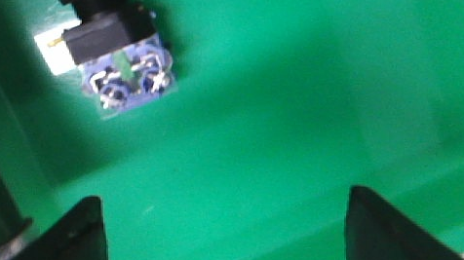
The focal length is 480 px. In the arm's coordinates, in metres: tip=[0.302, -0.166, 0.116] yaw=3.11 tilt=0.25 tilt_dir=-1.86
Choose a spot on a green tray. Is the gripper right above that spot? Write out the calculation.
Green tray: at (347, 18)
Where the gripper would land: (216, 137)
Offset right in the picture ≈ 0.062 m
Offset up in the picture ≈ 0.053 m
Picture right, in the arm's axes = (cos(yaw), sin(yaw)) = (cos(3.11), sin(3.11)) = (-1.000, 0.032)
Picture up, in the arm's axes = (-sin(yaw), cos(yaw)) = (-0.032, -1.000)
Move = offset right · picture right + offset up · picture up = 0.062 · (-1.000, 0.032) + 0.053 · (-0.032, -1.000) = (-0.064, -0.051) m
Goal = tip + move = (0.302, -0.166) + (-0.064, -0.051) = (0.238, -0.217) m
Length of the move = √((-0.064)² + (-0.051)²) = 0.082 m
Lined up (within 0.02 m)? 0.082 ≥ 0.02, so no
